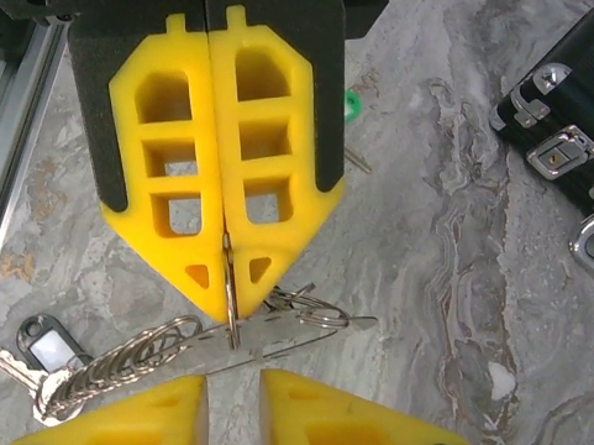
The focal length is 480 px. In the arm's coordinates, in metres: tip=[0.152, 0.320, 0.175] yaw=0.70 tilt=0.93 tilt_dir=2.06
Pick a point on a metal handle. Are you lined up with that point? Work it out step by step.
Metal handle: pixel (581, 240)
Going straight down, the gripper lands at: (148, 431)
Gap right in the picture ≈ 0.284 m
Gap up in the picture ≈ 0.115 m
Picture right, in the arm's axes = (cos(yaw), sin(yaw)) = (cos(0.70), sin(0.70)) = (0.765, 0.644)
Picture up, in the arm's axes = (-sin(yaw), cos(yaw)) = (-0.644, 0.765)
Move = gap right × picture right + gap up × picture up = 0.284 × (0.765, 0.644) + 0.115 × (-0.644, 0.765) = (0.143, 0.271) m
Goal = tip + move = (0.152, 0.320) + (0.143, 0.271) = (0.295, 0.591) m
Distance to move = √(0.143² + 0.271²) = 0.306 m
Lined up (within 0.02 m)? 0.306 ≥ 0.02, so no
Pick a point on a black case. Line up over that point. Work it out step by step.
Black case: pixel (562, 116)
Going straight down, the gripper lands at: (148, 431)
Gap right in the picture ≈ 0.255 m
Gap up in the picture ≈ 0.184 m
Picture right, in the arm's axes = (cos(yaw), sin(yaw)) = (cos(0.70), sin(0.70)) = (0.765, 0.644)
Picture up, in the arm's axes = (-sin(yaw), cos(yaw)) = (-0.644, 0.765)
Move = gap right × picture right + gap up × picture up = 0.255 × (0.765, 0.644) + 0.184 × (-0.644, 0.765) = (0.077, 0.305) m
Goal = tip + move = (0.152, 0.320) + (0.077, 0.305) = (0.229, 0.625) m
Distance to move = √(0.077² + 0.305²) = 0.315 m
Lined up already (within 0.02 m)? 0.315 ≥ 0.02, so no
